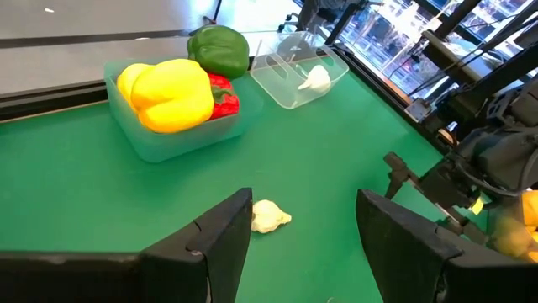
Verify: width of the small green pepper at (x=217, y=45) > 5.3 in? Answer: nope
